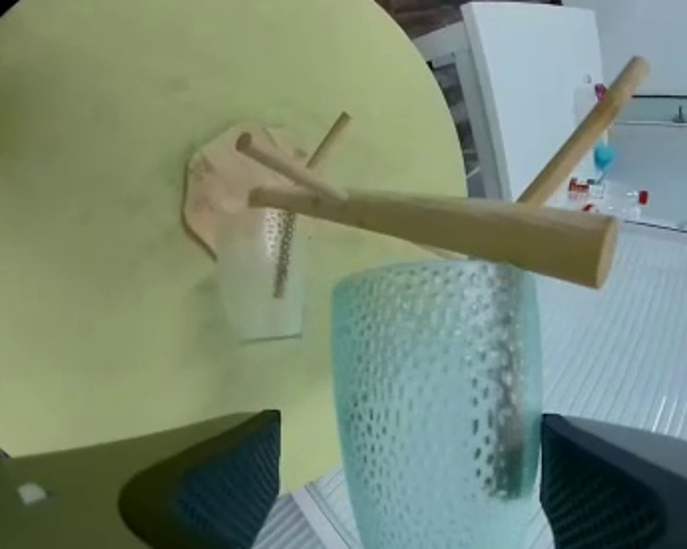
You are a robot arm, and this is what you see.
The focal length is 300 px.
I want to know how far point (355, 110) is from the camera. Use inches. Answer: 14.3 inches
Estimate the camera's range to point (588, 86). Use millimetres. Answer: 579 millimetres
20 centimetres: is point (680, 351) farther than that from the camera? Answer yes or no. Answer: yes
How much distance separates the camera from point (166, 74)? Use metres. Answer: 0.250 metres
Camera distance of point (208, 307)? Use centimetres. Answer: 34.5 centimetres
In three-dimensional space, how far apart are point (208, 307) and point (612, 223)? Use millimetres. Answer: 369 millimetres
